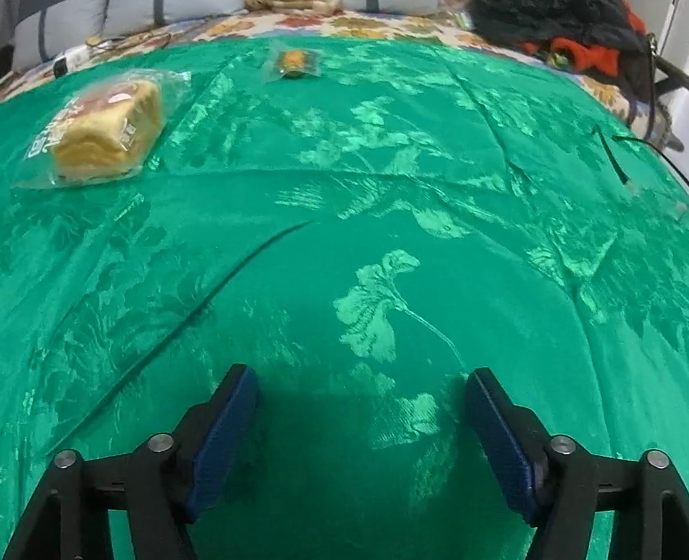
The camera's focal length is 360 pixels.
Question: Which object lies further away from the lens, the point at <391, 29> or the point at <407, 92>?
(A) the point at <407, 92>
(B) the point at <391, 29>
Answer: (B)

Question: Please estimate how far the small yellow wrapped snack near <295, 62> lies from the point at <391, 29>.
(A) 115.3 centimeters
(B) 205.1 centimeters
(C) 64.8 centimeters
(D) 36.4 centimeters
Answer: (C)

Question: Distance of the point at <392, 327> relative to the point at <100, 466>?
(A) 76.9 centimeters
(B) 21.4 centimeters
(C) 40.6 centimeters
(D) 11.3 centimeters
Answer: (D)

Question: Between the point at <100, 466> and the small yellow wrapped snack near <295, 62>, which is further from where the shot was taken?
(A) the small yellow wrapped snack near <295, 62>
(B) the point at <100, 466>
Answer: (A)

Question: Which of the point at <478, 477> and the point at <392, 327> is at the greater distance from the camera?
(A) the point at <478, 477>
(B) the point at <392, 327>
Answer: (B)

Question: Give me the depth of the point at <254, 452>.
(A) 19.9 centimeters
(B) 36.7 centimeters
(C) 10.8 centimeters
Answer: (C)

